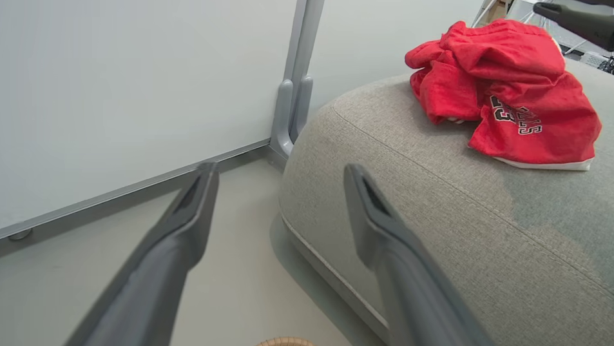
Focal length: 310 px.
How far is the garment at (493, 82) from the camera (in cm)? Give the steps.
True size ≈ 20.4 cm
Opposite edges: (458, 22), (544, 168)
Size in pixels = √((544 - 458)² + (168 - 22)²) = 169 px
Distance from the camera = focal length × true size / size in pixels = 310 × 20.4 / 169 = 37.4 cm
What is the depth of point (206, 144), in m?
0.679
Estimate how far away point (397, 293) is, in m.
0.065
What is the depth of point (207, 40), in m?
0.548
